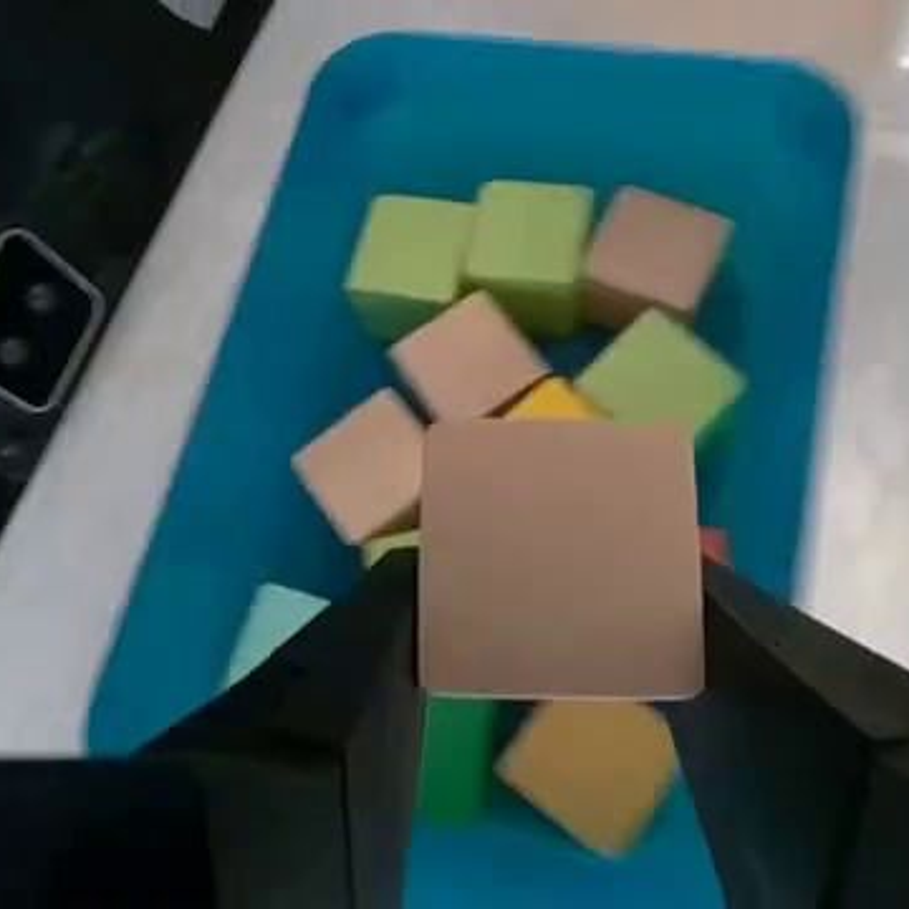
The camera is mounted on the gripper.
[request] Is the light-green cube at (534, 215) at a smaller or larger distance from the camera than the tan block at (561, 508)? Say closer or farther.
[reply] farther
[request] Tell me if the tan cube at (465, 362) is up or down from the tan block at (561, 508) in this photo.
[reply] up
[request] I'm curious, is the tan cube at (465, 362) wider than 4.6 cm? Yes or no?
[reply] No
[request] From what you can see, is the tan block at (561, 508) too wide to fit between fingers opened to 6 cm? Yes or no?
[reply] No
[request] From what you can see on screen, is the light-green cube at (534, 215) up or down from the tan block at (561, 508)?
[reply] up
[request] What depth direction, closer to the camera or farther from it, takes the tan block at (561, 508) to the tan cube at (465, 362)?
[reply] farther
